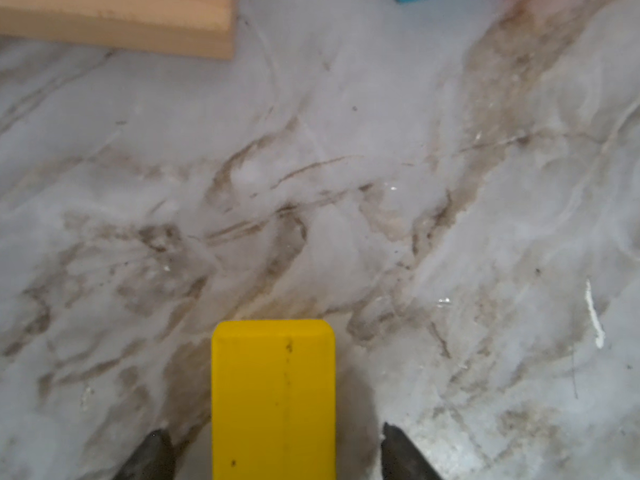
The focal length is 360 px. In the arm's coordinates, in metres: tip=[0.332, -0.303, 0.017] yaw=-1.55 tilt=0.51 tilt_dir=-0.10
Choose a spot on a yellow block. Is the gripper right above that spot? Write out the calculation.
Yellow block: pixel (274, 360)
Going straight down, the gripper lands at: (276, 446)
Gap right in the image ≈ -0.001 m
Gap up in the image ≈ 0.026 m
Image right, in the arm's axes = (cos(yaw), sin(yaw)) = (cos(-1.55), sin(-1.55)) = (0.021, -1.000)
Image up, in the arm's axes = (-sin(yaw), cos(yaw)) = (1.000, 0.021)
Move = gap right · image right + gap up · image up = -0.001 · (0.021, -1.000) + 0.026 · (1.000, 0.021) = (0.026, 0.002) m
Goal = tip + move = (0.332, -0.303) + (0.026, 0.002) = (0.358, -0.301) m
Length of the move = √(0.026² + 0.002²) = 0.026 m
Lined up (within 0.02 m)? 0.026 ≥ 0.02, so no
